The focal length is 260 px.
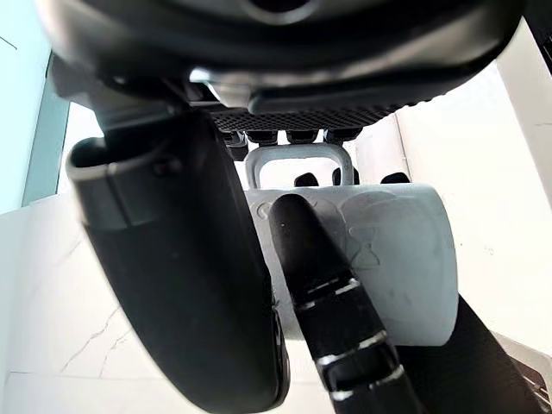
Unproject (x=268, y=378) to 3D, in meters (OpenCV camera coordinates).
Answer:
(-0.003, 0.046, 0.071)

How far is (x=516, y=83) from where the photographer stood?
10.20 inches

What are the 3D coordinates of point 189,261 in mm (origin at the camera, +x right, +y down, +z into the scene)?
(-19, 11, 53)

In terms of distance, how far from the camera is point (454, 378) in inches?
3.23

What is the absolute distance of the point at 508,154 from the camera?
0.945 feet

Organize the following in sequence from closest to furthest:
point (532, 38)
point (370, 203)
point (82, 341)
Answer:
point (370, 203) → point (532, 38) → point (82, 341)

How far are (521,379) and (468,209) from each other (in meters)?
0.417

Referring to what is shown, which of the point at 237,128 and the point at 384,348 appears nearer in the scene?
the point at 384,348

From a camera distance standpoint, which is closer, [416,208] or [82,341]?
[416,208]

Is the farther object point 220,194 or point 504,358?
point 504,358

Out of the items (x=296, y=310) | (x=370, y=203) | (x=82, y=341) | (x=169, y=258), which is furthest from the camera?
(x=82, y=341)

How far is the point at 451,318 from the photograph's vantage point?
0.286 feet

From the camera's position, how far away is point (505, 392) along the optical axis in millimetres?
81

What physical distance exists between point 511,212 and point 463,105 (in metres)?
0.174

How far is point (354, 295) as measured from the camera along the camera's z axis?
0.240ft

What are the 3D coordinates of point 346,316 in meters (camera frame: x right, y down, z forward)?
(0.018, 0.029, 0.071)

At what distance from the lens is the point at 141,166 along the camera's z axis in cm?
4.6

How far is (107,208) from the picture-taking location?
46 millimetres

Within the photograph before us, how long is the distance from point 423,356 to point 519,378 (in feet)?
0.115

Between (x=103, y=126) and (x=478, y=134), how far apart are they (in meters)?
0.432

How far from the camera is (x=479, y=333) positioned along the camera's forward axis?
0.294 ft

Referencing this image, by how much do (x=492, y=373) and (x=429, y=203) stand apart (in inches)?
2.32

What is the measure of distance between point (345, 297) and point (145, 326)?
50mm
